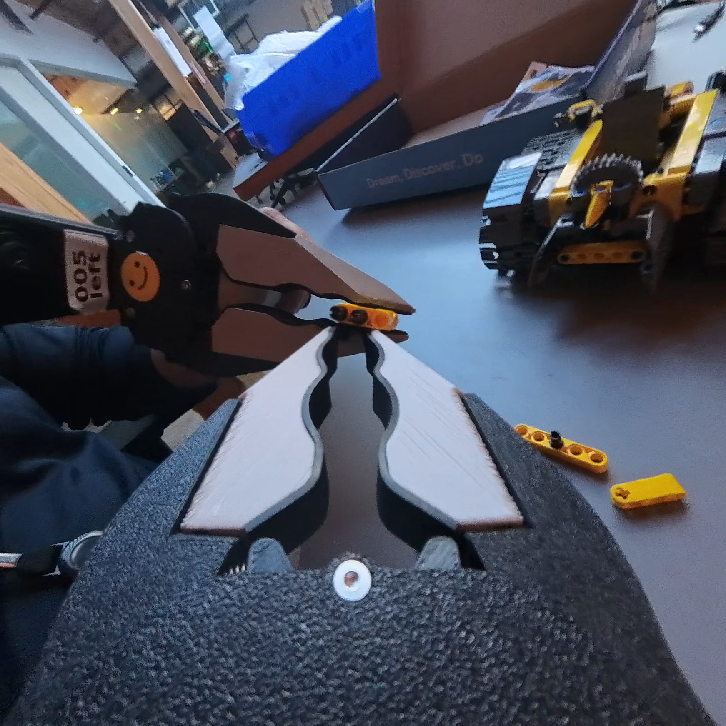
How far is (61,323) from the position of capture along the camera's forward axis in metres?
0.801

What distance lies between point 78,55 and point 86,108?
57.9 cm

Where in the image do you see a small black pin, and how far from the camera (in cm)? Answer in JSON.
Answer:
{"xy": [359, 317], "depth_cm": 14.5}

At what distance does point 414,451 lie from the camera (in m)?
0.079

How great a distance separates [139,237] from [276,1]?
23.525 feet

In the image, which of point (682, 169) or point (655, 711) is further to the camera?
point (682, 169)

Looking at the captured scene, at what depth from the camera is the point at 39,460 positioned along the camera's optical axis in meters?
0.254

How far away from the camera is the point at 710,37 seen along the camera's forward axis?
325 millimetres

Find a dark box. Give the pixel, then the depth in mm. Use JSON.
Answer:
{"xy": [431, 169], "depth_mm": 364}

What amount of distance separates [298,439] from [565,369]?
169mm

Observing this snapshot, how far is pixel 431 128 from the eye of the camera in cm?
55.3

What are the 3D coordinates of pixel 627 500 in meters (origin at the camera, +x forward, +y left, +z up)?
(0.135, -0.105, -0.055)

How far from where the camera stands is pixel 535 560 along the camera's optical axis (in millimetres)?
59

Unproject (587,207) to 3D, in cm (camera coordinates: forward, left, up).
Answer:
(17.4, -11.3, 7.8)

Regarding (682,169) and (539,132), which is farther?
(539,132)

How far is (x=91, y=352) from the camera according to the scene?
1.168 ft

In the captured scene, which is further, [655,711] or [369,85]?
[369,85]

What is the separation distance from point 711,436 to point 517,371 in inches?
3.33

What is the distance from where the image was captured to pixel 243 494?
0.068m
